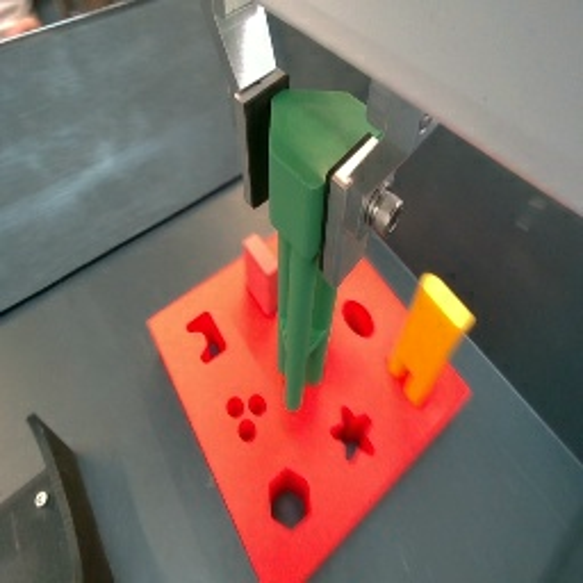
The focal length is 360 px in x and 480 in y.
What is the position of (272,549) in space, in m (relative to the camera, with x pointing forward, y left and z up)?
(0.272, 0.010, -0.149)

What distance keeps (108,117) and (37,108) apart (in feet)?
0.248

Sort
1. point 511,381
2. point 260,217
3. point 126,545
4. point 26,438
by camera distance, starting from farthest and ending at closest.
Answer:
1. point 260,217
2. point 511,381
3. point 26,438
4. point 126,545

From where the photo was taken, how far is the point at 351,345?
0.356 metres

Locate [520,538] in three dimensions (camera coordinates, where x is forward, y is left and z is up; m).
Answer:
(0.327, -0.219, -0.172)

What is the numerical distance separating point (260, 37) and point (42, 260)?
411mm

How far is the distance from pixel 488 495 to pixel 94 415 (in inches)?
15.74

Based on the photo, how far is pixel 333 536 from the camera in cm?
27.8

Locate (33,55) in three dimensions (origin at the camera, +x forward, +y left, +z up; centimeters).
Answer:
(41.4, 29.6, 20.8)

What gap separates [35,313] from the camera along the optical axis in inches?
16.41

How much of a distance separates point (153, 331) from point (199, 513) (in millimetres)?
137

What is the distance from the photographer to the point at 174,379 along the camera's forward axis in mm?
332

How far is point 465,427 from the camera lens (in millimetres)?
373

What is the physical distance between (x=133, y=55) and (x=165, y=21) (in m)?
0.058

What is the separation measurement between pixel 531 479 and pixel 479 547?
0.082 metres

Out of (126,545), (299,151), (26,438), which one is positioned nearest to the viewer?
(299,151)

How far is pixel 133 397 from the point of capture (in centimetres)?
37.6

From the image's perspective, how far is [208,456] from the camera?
30.1cm

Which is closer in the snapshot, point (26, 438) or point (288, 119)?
point (288, 119)

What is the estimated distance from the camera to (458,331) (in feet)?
0.828

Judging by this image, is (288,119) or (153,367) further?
(153,367)

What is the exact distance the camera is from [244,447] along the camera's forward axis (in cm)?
30.6

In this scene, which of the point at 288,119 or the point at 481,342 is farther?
the point at 481,342
